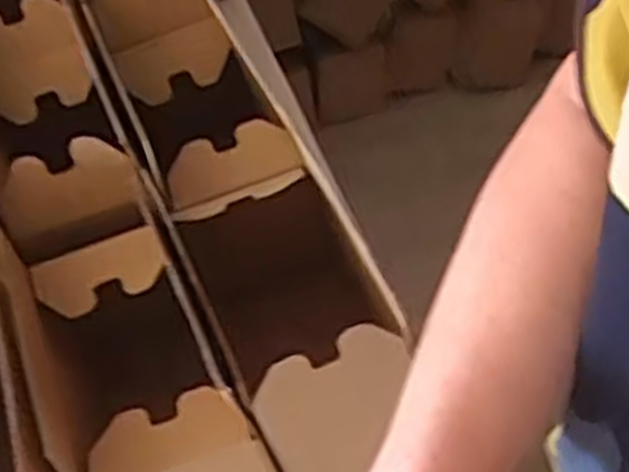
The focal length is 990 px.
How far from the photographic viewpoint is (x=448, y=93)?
1.798 m

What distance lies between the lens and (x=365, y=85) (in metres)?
1.785

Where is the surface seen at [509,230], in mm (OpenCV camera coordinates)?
(80, -2, 397)

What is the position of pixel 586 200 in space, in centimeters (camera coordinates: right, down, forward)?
(10.8, -1.4, 38.6)

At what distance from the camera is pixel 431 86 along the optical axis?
1.807 meters

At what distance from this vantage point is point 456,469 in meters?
0.363

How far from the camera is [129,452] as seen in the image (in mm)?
604

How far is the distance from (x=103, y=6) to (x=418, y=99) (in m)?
1.048

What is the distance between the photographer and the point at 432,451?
0.366 m

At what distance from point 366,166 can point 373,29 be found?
0.238 meters

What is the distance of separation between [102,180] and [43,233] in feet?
0.184

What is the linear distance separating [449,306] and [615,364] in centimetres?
7.2

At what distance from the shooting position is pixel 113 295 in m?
0.699

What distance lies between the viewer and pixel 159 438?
608mm

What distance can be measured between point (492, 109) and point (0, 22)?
1.053 meters

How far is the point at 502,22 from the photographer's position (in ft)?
5.696

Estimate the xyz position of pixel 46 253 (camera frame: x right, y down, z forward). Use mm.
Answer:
(-191, 13, 724)

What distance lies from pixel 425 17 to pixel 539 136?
1354 mm
